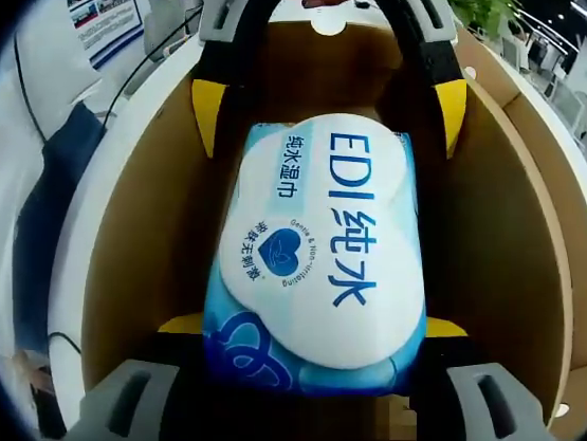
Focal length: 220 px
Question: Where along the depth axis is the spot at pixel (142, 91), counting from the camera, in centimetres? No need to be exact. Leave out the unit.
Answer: 28

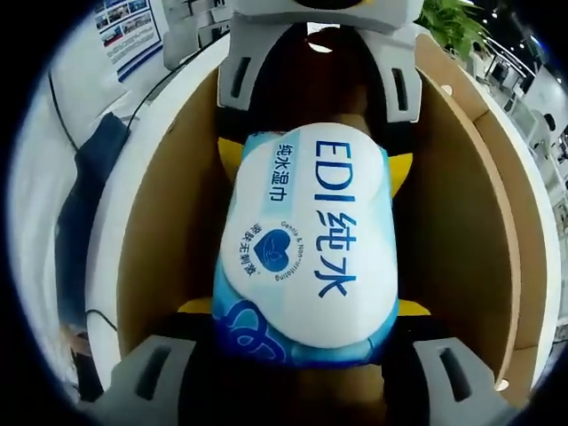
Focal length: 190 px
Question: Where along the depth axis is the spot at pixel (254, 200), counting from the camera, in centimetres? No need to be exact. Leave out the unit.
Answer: 8

